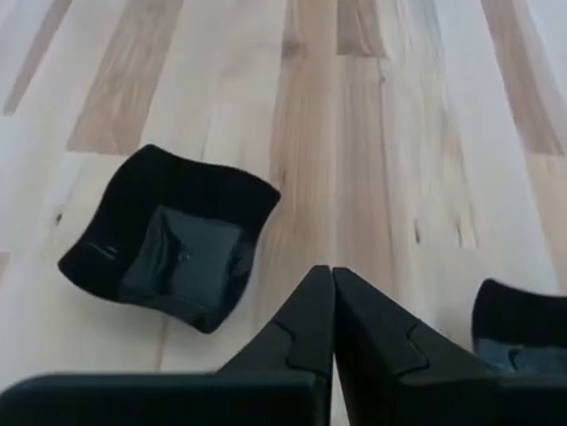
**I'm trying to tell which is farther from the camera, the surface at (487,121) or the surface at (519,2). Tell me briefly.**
The surface at (519,2), I'd say.

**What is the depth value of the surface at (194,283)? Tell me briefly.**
Approximately 0.243 meters.

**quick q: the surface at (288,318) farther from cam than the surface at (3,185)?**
No

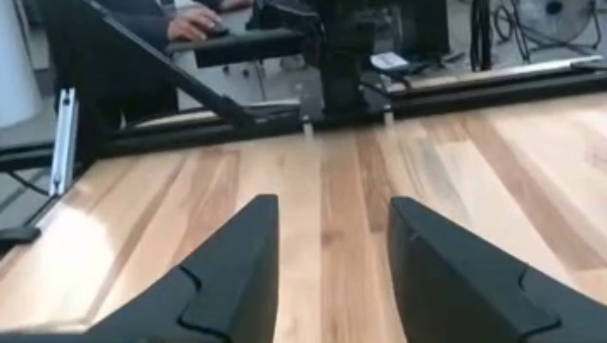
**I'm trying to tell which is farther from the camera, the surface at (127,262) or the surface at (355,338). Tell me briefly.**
The surface at (127,262), I'd say.

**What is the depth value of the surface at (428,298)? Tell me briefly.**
Approximately 0.087 meters.

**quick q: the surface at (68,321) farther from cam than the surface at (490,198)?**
No

